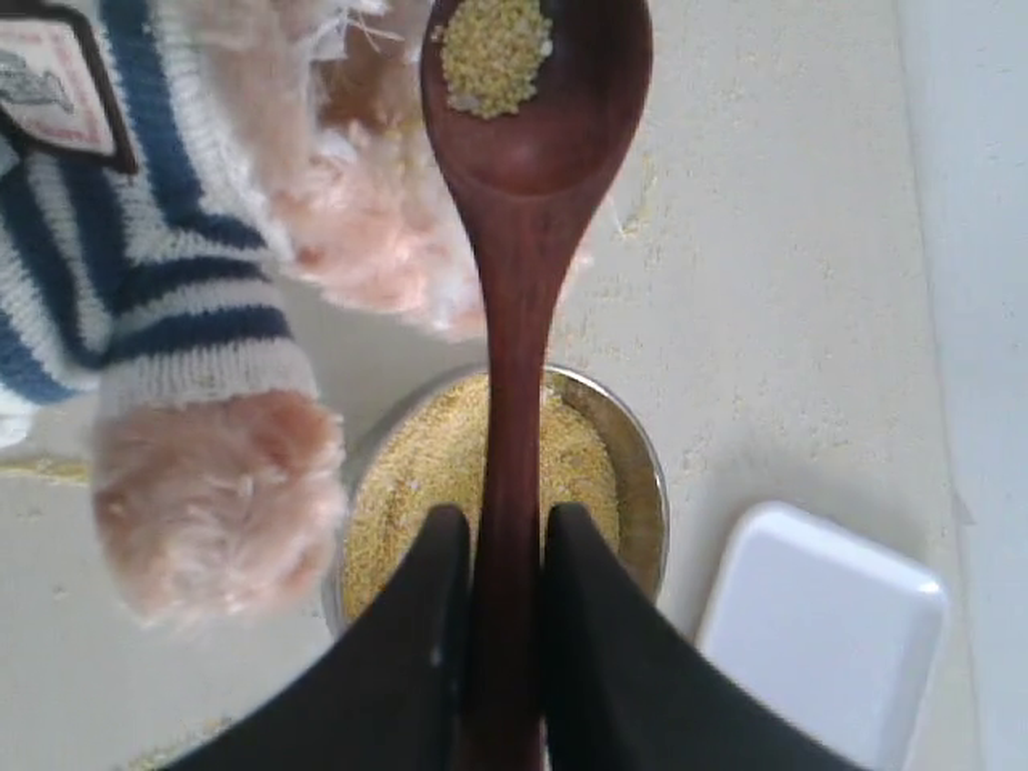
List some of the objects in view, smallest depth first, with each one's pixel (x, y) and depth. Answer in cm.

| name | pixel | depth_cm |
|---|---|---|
| yellow grain | [493, 52] | 10.9 |
| pink plush toy | [161, 158] | 15.4 |
| yellow grain | [437, 456] | 29.5 |
| metal bowl | [641, 490] | 32.1 |
| white plastic tray | [839, 633] | 46.3 |

